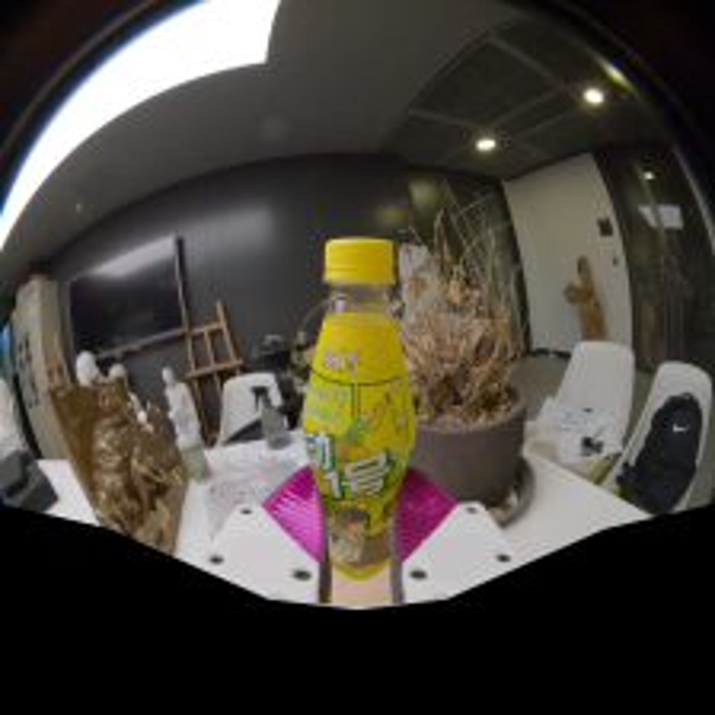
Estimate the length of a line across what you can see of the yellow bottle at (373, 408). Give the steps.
Actual size ≈ 4.3 cm
Edges: (304, 408), (413, 408)
Apparent size = 413 − 304 = 109 px
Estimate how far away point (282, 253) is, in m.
2.224
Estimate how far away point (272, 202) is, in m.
2.135
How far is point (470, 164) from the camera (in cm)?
268.3
